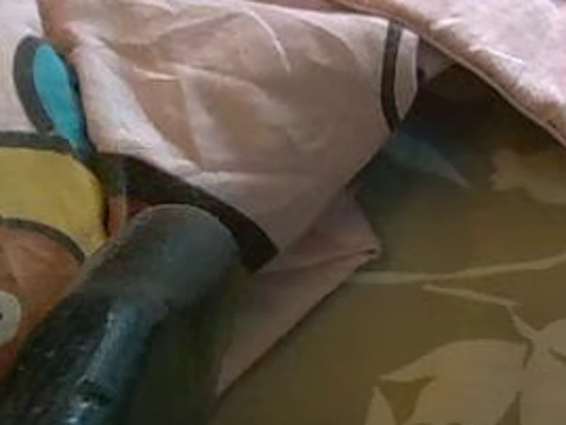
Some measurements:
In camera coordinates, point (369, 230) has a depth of 26.9 cm.
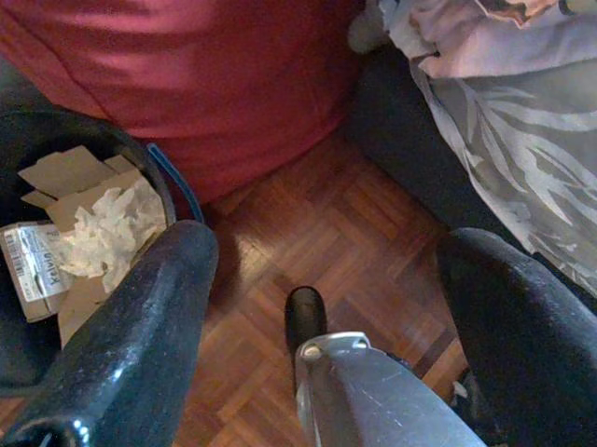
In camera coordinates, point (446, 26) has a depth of 30.8 cm.
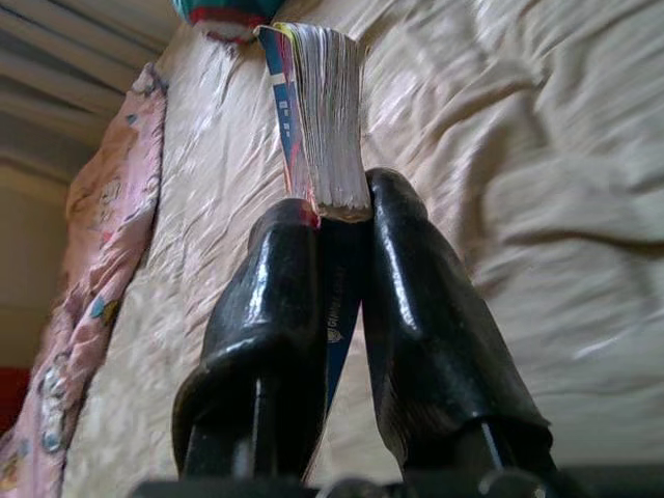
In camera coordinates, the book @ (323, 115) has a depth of 9.0 cm.
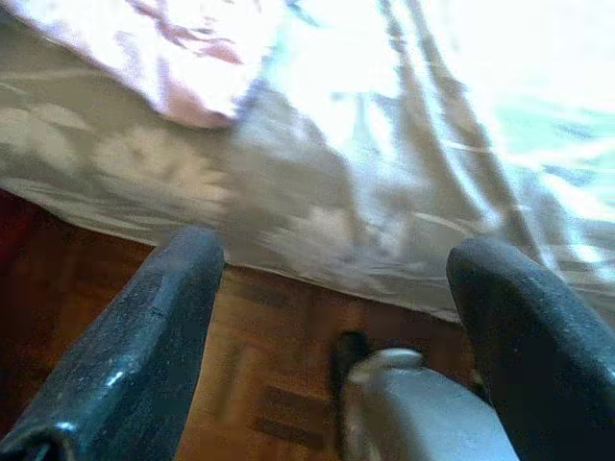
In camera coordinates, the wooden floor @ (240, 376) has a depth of 66.3 cm.
